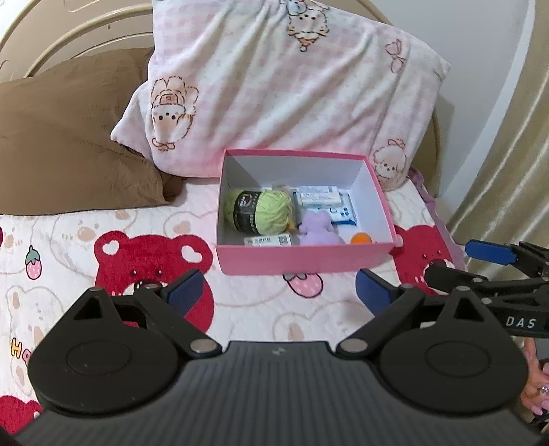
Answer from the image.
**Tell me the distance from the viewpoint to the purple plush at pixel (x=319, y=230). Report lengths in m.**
approximately 0.464 m

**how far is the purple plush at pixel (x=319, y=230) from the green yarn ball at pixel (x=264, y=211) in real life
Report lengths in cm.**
approximately 11.2 cm

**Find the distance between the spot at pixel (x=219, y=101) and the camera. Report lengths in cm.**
approximately 41.3 cm

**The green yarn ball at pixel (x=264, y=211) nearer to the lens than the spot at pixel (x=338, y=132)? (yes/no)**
yes

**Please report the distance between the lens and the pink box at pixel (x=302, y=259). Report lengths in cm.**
approximately 39.3 cm

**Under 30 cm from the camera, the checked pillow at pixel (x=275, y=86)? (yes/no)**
no

